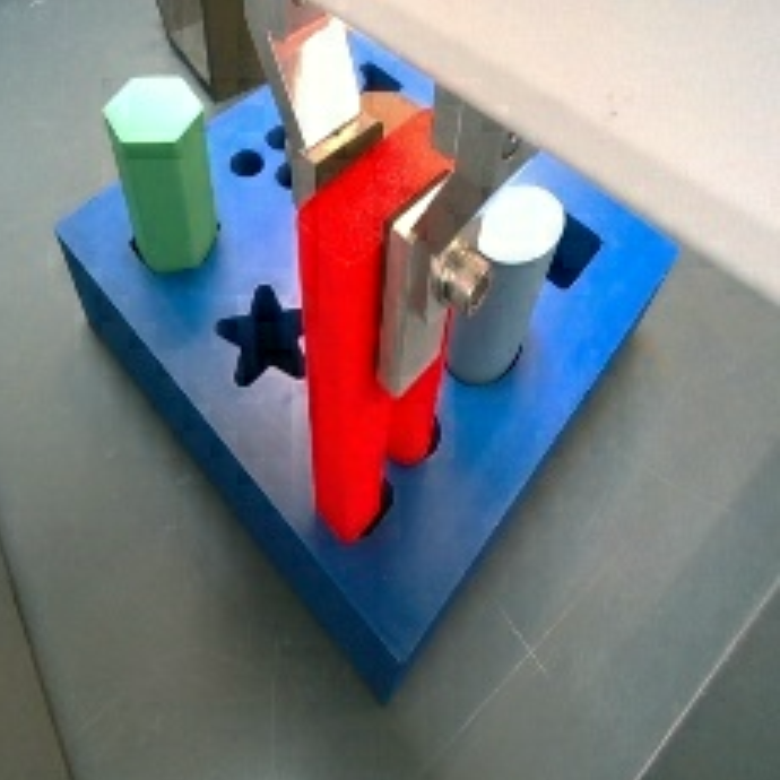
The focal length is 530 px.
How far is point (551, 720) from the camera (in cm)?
22.0
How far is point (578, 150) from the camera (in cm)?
6.9
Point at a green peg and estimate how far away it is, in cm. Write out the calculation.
Position in the image: (154, 123)
Edge pixels: (123, 178), (208, 168)
Span in pixels = sqrt((208 - 123)**2 + (178 - 168)**2) = 86 px
Physical span ~ 3.6 cm
Depth = focal length * physical span / span in pixels = 530 * 3.6 / 86 = 22.2 cm
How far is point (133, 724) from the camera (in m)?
0.212
